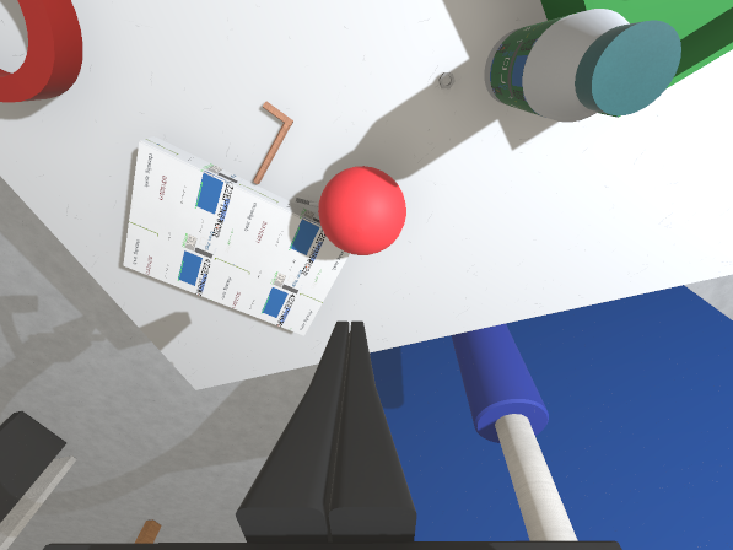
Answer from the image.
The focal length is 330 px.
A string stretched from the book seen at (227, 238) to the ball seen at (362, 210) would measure 0.14 m.
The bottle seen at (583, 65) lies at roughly 0.13 m from the camera.
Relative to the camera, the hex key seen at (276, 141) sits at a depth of 0.26 m.
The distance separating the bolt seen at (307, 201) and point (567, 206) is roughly 0.22 m.
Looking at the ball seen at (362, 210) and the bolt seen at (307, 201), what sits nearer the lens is the ball.
